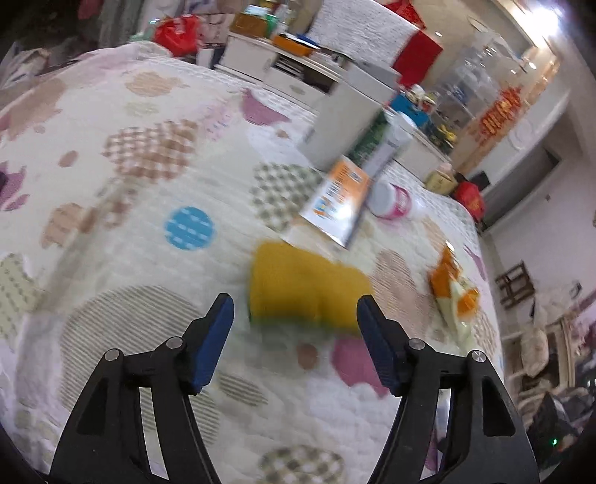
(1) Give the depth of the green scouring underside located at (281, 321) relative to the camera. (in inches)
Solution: 6.5 in
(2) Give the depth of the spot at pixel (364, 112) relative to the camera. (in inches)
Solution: 9.4 in
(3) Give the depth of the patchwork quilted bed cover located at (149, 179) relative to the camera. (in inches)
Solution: 6.7 in
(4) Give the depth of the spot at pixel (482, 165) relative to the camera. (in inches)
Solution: 64.3 in
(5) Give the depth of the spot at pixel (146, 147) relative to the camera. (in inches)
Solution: 7.6 in
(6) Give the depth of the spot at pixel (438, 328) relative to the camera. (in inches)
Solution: 9.4 in
